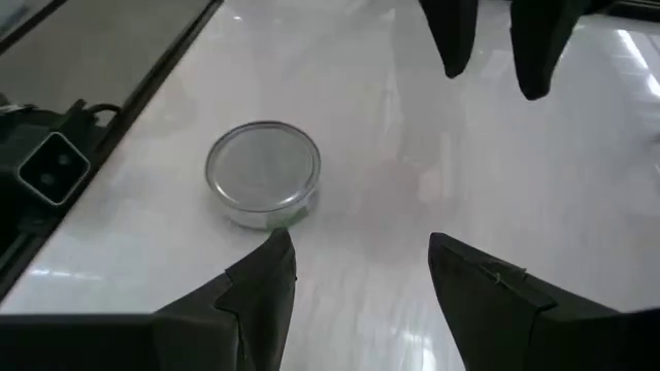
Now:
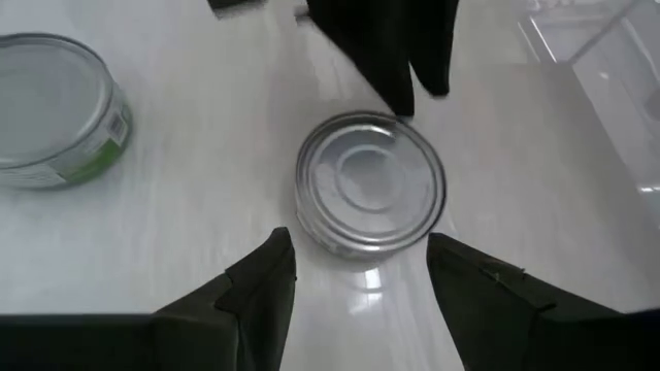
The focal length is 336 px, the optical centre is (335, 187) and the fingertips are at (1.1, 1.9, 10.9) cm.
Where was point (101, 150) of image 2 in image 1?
[297, 213]
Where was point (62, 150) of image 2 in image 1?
[278, 208]
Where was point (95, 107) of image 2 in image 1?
[304, 182]
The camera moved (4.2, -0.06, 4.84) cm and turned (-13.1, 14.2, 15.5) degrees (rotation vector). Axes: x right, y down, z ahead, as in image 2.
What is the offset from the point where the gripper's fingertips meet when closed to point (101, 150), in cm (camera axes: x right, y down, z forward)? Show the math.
In image 1: (297, 213)
Lens distortion: small
Corrected for the turn = (297, 213) rotated by (13.1, -14.2, -15.5) degrees = (207, 157)
Shift in x = 207 - 101 = 106 px
Pixels from centre = 207 - 335 = -128 px
Depth = (focal length * move right - pixels from centre * move ahead) / shift = (336 * 4.2 - (-128) * 4.84) / 106 = (1411.2 - (-619.52)) / 106 = 2030.72 / 106 = 19.2 cm
Right of the camera = (x - centre x) * depth / focal length = (101 - 335) * 19.2 / 336 = -13.4 cm
Down from the camera = (y - centre y) * depth / focal length = (150 - 187) * 19.2 / 336 = -2.1 cm
From the fingertips = (right, down, depth) - fingertips = (-13.4, -2.1, 19.2) - (1.1, 1.9, 10.9) = (-14.5, -4.0, 8.3) cm
If I closed now, would that point be between the fingertips? no
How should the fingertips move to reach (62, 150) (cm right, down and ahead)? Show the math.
In image 1: (278, 208)
Lens distortion: small
Corrected for the turn = (278, 208) rotated by (13.1, -14.2, -15.5) degrees = (184, 158)
Shift in x = 184 - 62 = 122 px
Pixels from centre = 184 - 335 = -151 px
Depth = (focal length * move right - pixels from centre * move ahead) / shift = (336 * 4.2 - (-151) * 4.84) / 122 = (1411.2 - (-730.84)) / 122 = 2142.04 / 122 = 17.6 cm
Right of the camera: about -14.5 cm
Down from the camera: about -1.9 cm
From the fingertips = (right, down, depth) - fingertips = (-14.5, -1.9, 17.6) - (1.1, 1.9, 10.9) = (-15.6, -3.8, 6.7) cm
If I closed now, would that point be between the fingertips? no
